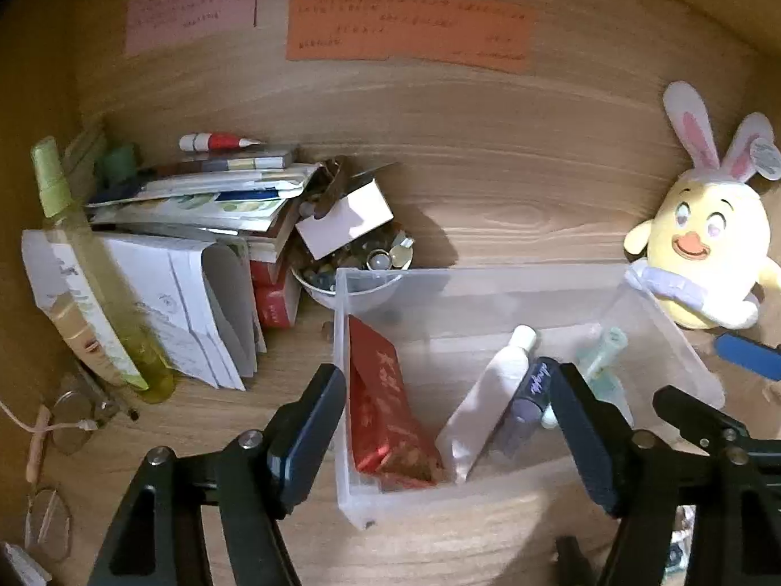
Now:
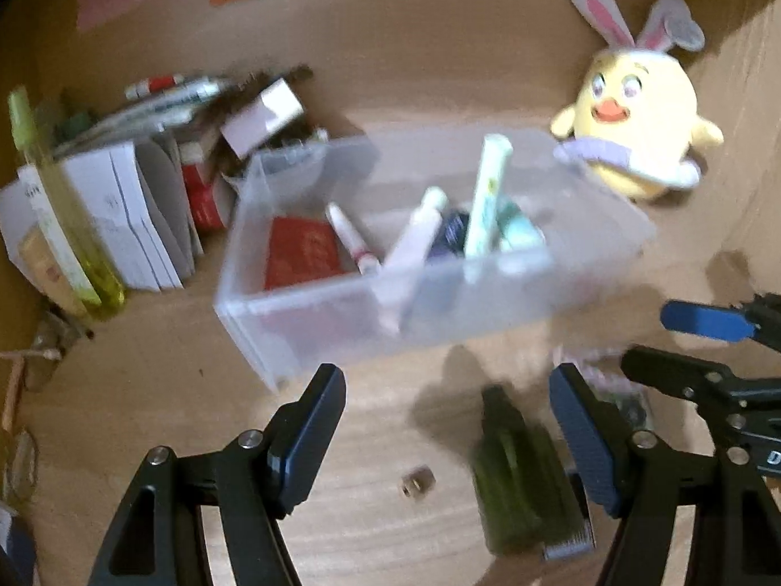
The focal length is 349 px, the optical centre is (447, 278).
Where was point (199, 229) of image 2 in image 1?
[264, 327]
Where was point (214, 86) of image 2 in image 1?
[292, 181]
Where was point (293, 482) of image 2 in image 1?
on the gripper
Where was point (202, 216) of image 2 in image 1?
[269, 314]
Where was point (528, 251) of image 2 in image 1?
hidden
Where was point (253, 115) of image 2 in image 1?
[336, 217]
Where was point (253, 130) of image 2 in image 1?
[335, 233]
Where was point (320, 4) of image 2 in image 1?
[416, 84]
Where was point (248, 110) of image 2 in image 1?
[331, 211]
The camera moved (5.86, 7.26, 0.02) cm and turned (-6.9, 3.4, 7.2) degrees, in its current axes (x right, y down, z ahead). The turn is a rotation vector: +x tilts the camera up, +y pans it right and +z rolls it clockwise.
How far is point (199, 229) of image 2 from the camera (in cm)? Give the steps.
Match in image 1: (264, 327)
Lens distortion: too large to triangulate
Estimated depth ≈ 26.1 cm
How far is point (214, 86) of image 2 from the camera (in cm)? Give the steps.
Match in image 1: (292, 181)
Lens distortion: too large to triangulate
Estimated depth ≈ 19.1 cm
